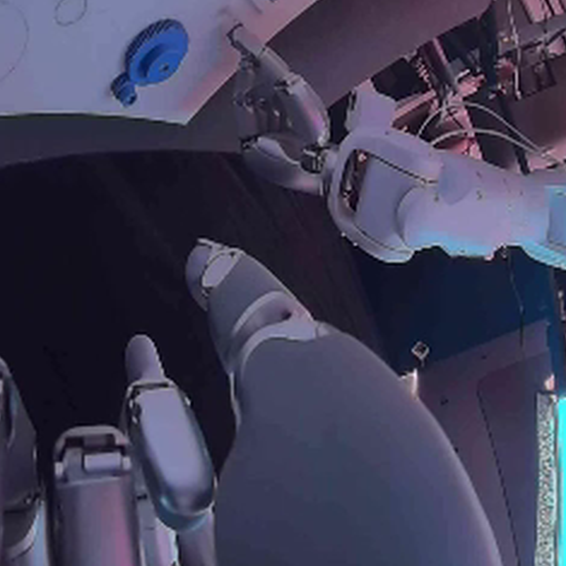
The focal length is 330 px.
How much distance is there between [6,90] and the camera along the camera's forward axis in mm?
179

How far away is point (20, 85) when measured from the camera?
18.8 cm

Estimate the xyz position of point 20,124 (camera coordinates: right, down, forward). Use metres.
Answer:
(-0.212, -0.126, 0.215)

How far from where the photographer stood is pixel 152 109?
1.180ft

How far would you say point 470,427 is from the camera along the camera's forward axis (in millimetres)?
2332

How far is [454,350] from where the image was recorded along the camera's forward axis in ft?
10.581

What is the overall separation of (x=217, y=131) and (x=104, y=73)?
305 mm

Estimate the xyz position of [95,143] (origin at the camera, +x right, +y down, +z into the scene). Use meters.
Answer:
(-0.200, -0.137, 0.320)

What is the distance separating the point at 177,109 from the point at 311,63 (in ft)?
0.824

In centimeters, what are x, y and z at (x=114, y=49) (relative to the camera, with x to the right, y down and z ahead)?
(-13.2, -16.9, 23.7)

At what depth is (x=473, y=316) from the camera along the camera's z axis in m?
3.102

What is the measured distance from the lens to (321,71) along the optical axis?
58.1 centimetres

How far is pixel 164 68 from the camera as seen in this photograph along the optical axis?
0.923ft

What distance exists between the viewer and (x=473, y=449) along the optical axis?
2168mm
